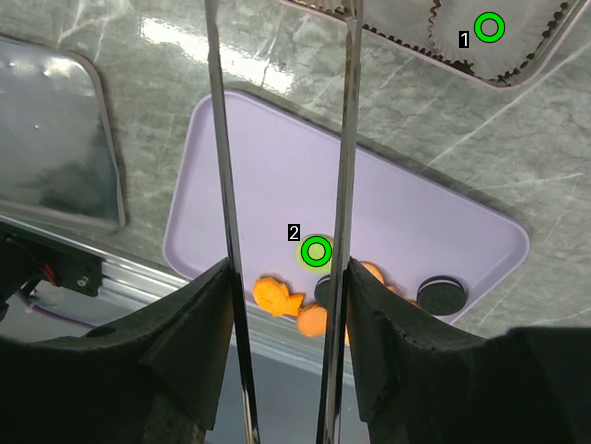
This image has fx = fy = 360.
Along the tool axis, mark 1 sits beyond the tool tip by 15.8 cm.
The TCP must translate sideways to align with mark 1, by 12.3 cm to the right.
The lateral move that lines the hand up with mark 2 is 1.8 cm to the right.
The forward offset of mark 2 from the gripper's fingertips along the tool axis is 12.2 cm.
